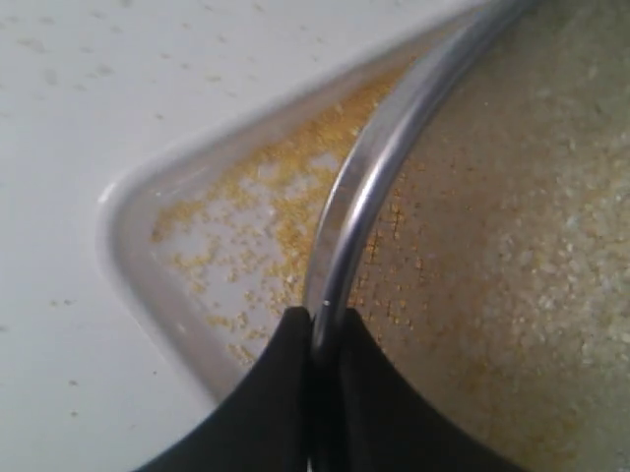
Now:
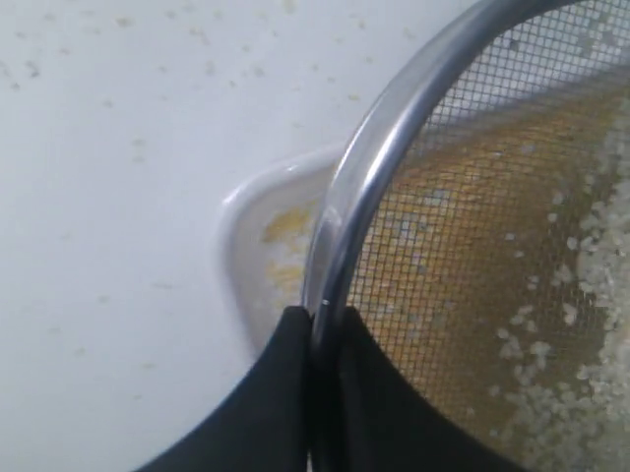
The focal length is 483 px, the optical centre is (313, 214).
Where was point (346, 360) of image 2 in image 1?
on the gripper
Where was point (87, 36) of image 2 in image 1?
out of view
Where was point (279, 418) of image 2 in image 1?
on the gripper
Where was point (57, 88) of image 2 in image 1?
out of view
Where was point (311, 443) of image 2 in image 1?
on the gripper
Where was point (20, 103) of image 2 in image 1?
out of view
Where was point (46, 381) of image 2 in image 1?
out of view
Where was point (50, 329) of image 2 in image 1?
out of view
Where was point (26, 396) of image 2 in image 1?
out of view
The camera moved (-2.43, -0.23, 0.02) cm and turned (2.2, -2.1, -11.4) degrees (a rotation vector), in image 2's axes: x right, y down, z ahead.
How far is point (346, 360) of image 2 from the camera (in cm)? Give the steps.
In image 1: it moves with the camera, so can't triangulate
Estimated depth ≈ 9.0 cm
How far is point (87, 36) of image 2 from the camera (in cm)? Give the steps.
In image 1: out of view, so can't triangulate
Estimated depth ≈ 15.4 cm
